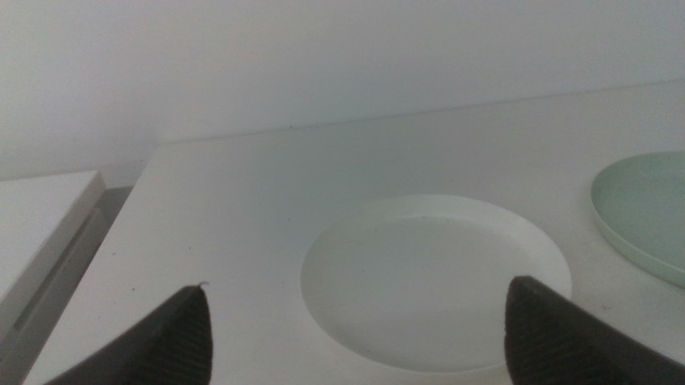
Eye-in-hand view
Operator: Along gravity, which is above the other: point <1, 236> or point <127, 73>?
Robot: Point <127, 73>
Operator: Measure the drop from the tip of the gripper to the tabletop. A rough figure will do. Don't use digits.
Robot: One hundred fifty-four millimetres
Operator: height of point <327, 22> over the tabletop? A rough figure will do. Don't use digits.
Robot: One hundred twenty-one millimetres
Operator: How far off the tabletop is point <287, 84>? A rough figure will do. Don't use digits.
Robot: Fifty-six millimetres
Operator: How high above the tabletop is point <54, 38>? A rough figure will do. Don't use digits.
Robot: One hundred thirty-nine millimetres
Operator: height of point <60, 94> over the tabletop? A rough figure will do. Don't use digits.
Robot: Seventy-six millimetres
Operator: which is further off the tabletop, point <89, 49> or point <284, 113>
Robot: Point <89, 49>
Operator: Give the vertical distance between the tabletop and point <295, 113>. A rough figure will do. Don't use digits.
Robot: Eighteen millimetres
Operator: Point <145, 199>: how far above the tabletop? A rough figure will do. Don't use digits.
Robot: Zero millimetres
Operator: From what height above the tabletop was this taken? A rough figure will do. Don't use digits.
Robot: Two hundred forty millimetres
